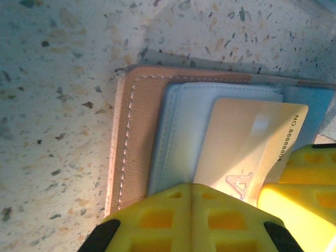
### Estimate how far from the lens the card holder at <141, 148> is. Answer in a sentence.
The depth is 7.2 cm.

### In the tool frame, what's the up-or-down component of the offset to the card holder at <141, 148> from the tool axis? Tell me briefly.
Estimate: 3.0 cm up.

### Where is the card holder at <141, 148> left-right relative to the gripper fingers, and how far? Answer in a sentence.
I'd say 1.6 cm left.

